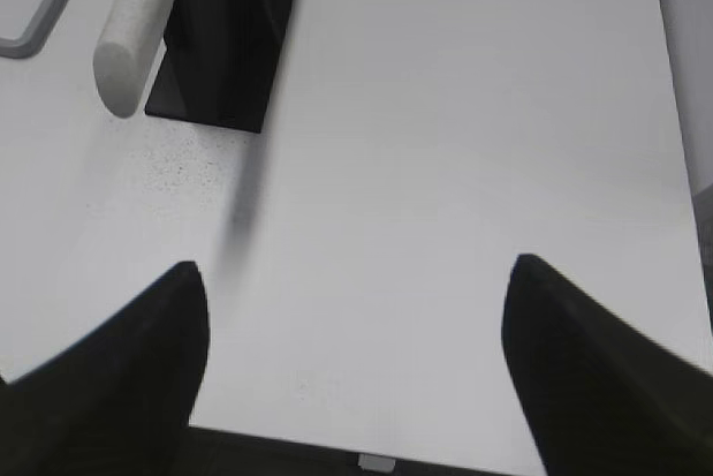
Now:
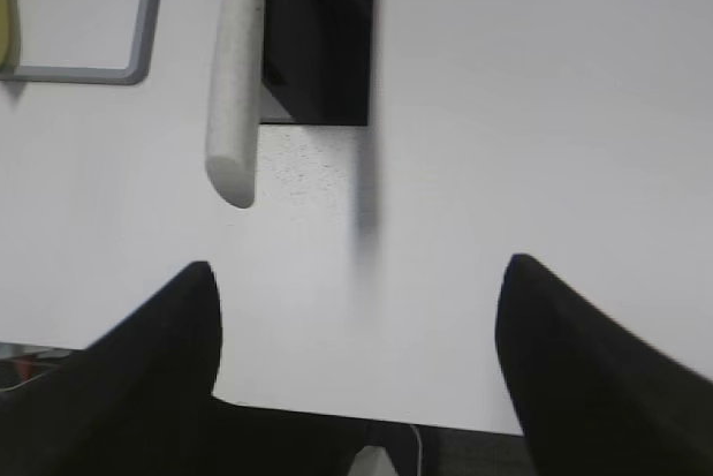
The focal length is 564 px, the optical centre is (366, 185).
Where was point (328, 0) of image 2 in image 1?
[244, 13]
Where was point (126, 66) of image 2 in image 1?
[17, 37]
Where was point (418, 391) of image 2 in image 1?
[265, 400]
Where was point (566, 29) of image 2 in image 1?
[448, 87]
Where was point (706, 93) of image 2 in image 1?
[558, 156]
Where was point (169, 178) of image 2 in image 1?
[32, 149]
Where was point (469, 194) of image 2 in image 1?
[348, 208]
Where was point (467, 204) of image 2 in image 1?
[345, 217]
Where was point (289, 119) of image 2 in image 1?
[181, 113]
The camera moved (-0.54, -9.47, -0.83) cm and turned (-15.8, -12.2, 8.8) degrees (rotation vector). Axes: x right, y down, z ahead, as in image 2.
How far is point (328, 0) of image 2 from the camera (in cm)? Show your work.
Match in image 1: (244, 13)
Lens distortion: small
With the camera's turn undone = (244, 13) rotated by (15.8, 12.2, -8.8) degrees = (319, -154)
Disparity in y = -154 − 0 = -154 px
Pixels from centre = -154 − 185 = -339 px
Depth = (focal length × move down − pixels from centre × move ahead) ÷ disparity = (564 × (-9.47) − (-339) × (-0.83)) ÷ (-154) = (-5341.08 − 281.37) ÷ (-154) = -5622.45 ÷ (-154) = 36.5 cm
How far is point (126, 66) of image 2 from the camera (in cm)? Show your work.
Match in image 1: (17, 37)
Lens distortion: small
With the camera's turn undone = (17, 37) rotated by (15.8, 12.2, -8.8) degrees = (112, -71)
Disparity in y = -71 − 66 = -137 px
Pixels from centre = -71 − 185 = -256 px
Depth = (focal length × move down − pixels from centre × move ahead) ÷ disparity = (564 × (-9.47) − (-256) × (-0.83)) ÷ (-137) = (-5341.08 − 212.48) ÷ (-137) = -5553.56 ÷ (-137) = 40.5 cm
